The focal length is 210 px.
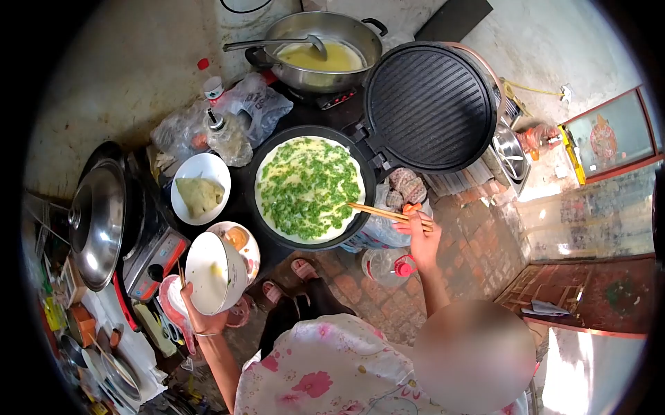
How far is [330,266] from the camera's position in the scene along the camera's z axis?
4.218ft

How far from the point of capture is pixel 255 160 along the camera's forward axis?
1.633ft

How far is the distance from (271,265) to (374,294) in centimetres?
97.7

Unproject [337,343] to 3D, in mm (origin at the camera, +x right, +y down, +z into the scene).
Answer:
(-14, 193, 284)

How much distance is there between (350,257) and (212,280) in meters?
1.026

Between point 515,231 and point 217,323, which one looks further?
point 515,231

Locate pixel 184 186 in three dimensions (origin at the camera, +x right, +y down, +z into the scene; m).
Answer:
(-0.447, -0.086, 0.459)

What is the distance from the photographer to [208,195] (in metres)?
0.481

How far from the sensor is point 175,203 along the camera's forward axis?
455 millimetres

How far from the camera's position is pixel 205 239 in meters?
0.333

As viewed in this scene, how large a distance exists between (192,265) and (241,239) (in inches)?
7.25

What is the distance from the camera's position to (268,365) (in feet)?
0.991

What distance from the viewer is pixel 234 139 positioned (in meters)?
0.402

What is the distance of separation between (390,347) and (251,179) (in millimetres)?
485

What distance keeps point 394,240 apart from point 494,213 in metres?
1.799

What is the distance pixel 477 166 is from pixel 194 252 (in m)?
1.329

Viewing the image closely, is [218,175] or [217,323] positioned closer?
[217,323]

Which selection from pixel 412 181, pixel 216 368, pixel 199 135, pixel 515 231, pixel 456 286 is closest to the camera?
pixel 216 368

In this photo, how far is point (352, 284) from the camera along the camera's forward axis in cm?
131.3

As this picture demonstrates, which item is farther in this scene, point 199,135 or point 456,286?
point 456,286

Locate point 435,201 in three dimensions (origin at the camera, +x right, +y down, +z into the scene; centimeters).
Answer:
(68.6, -12.4, 153.6)

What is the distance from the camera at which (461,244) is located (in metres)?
1.578

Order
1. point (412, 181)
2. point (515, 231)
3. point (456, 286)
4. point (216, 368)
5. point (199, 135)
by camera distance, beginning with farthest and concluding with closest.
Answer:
point (515, 231), point (456, 286), point (412, 181), point (199, 135), point (216, 368)
